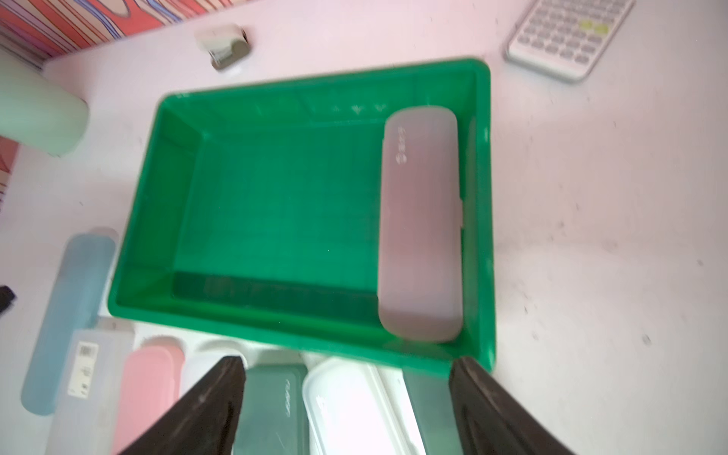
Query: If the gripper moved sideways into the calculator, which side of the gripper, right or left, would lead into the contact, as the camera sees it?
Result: right
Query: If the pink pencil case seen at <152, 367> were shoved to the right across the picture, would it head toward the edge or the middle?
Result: the middle
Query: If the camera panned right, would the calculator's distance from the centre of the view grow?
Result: no
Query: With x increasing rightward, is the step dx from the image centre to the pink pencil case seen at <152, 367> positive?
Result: no
